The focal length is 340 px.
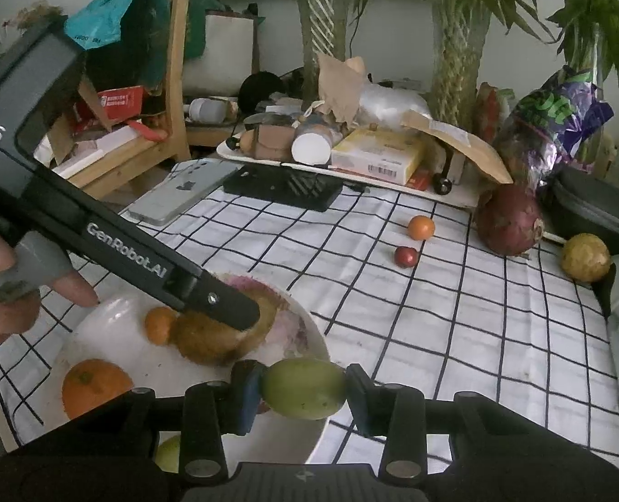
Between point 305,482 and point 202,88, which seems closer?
point 305,482

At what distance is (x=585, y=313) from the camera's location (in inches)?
10.22

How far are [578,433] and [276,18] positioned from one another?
4.177ft

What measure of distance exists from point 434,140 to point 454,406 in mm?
460

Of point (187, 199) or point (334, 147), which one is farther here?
point (334, 147)

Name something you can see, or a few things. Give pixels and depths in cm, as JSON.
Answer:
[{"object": "small green fruit", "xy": [304, 394], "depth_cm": 12.0}, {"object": "floral plate", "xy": [309, 332], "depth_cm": 22.6}]

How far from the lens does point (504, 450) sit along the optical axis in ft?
0.176

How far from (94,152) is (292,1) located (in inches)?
31.65

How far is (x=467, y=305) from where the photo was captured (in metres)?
0.277

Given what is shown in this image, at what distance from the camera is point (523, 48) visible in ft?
2.331

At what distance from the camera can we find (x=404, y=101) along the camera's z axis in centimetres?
50.9

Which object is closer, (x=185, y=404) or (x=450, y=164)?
(x=185, y=404)

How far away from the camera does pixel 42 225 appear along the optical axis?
0.339 feet

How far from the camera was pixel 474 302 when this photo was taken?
281 millimetres

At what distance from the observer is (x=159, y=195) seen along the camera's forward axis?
0.431 meters

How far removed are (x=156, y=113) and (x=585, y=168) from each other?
3.197 feet

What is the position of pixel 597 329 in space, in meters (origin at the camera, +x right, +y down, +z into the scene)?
(0.289, 0.068, 0.244)

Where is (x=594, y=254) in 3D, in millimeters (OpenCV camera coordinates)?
(307, -7, 273)
